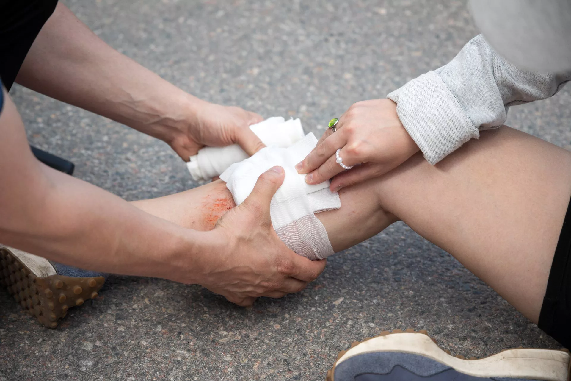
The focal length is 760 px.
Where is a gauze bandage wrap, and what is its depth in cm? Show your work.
Location: (288, 197)
Edge pixels: (256, 153), (332, 254)
Apparent size = sqrt((332 - 256)^2 + (254 - 153)^2) = 126 px
True size: about 16.2 cm
Depth = focal length * true size / apparent size = 760 * 16.2 / 126 = 97.7 cm
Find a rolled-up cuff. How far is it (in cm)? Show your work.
Location: (432, 116)
Edge pixels: (408, 83), (455, 149)
Apparent size = sqrt((455 - 408)^2 + (149 - 83)^2) = 81 px
True size: about 9.6 cm
Depth = focal length * true size / apparent size = 760 * 9.6 / 81 = 90.1 cm
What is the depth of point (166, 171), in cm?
134.7
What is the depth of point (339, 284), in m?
1.120
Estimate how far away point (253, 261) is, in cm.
93.9
